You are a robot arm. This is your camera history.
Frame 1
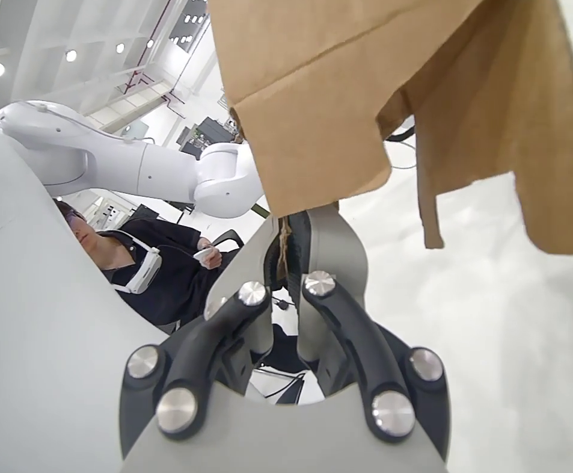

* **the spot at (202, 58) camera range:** 19.0 feet
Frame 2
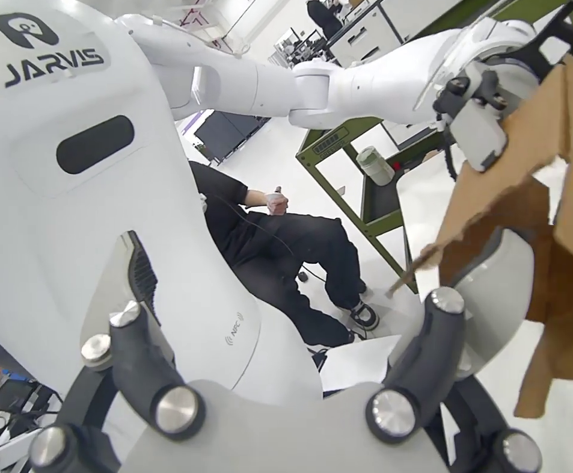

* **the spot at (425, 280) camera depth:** 1.6 feet
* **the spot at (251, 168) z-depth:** 13.0 feet
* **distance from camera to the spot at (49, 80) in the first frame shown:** 14.3 feet
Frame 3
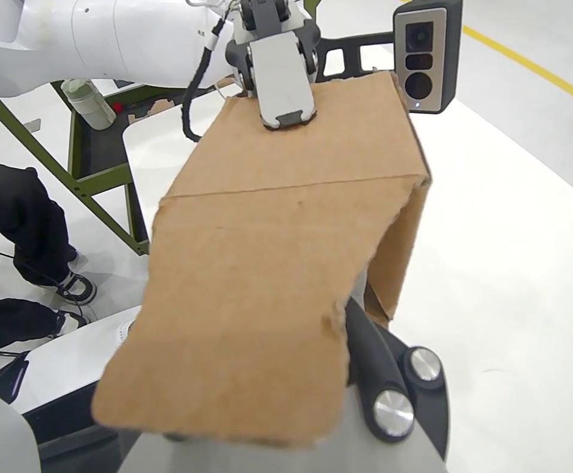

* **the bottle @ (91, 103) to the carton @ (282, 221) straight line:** 2.9 feet
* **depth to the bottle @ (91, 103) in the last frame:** 2.3 feet
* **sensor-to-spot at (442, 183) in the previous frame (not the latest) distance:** 1.9 feet
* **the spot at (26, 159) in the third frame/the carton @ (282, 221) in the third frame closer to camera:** the carton @ (282, 221) in the third frame
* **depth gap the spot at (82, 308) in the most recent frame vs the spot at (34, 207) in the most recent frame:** 1.1 feet
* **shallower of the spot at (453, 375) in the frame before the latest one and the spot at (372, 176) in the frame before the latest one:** the spot at (453, 375) in the frame before the latest one
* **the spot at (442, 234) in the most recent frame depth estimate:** 1.3 feet
